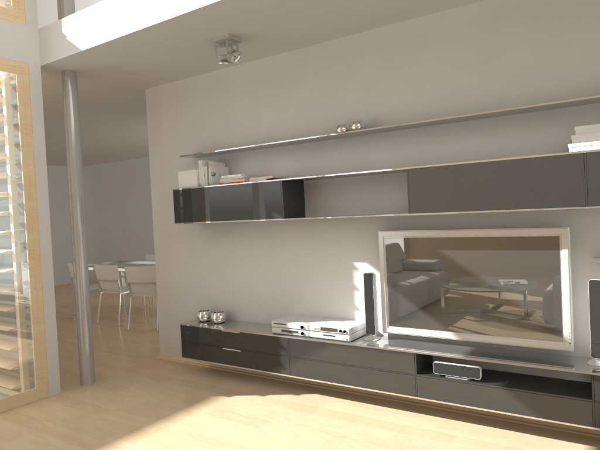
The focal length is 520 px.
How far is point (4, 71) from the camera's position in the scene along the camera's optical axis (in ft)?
13.2

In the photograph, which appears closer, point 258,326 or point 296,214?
point 296,214

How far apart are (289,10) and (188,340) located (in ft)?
9.36

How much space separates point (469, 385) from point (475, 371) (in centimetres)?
9

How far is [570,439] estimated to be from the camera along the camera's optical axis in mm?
3039

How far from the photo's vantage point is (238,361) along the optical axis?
14.0ft

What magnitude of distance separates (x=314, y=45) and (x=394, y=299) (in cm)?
203

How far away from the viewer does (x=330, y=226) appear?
405 cm

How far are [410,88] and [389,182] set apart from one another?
672mm

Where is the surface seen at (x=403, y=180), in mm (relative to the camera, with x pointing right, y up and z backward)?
(734, 318, -3689)

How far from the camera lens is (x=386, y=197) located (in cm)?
377

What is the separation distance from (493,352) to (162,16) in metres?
3.05

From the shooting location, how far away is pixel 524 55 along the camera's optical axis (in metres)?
3.20

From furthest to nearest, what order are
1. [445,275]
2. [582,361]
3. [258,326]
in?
[258,326] → [445,275] → [582,361]

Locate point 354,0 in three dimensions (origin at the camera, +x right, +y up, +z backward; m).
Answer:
(0.34, 1.39, -3.23)

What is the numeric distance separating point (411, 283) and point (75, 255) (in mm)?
2828

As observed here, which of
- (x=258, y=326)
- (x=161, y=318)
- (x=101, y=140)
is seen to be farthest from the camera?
(x=101, y=140)

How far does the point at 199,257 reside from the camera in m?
4.88

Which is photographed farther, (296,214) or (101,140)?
(101,140)

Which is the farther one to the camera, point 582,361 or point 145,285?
point 145,285

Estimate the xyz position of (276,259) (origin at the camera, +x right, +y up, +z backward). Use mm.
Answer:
(-194, -293, -4361)

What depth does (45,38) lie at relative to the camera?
419cm

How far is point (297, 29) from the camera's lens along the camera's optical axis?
3.69 m
